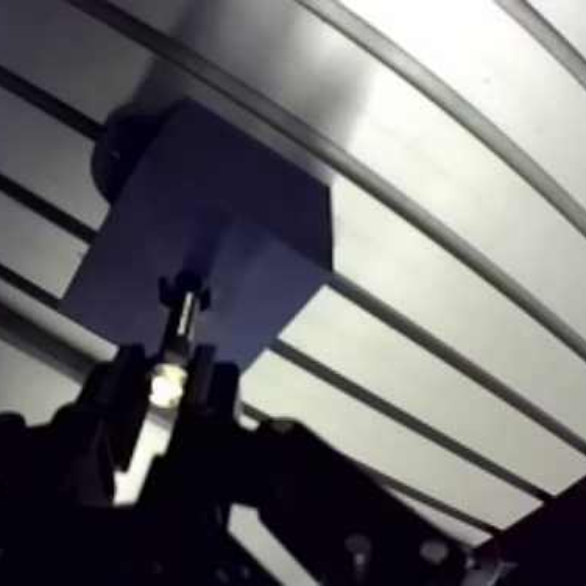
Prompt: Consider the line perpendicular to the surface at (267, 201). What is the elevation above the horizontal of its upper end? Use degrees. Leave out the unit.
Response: 0

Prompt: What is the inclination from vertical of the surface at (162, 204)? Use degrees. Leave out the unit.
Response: 86

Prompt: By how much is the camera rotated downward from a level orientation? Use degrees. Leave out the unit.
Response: 55

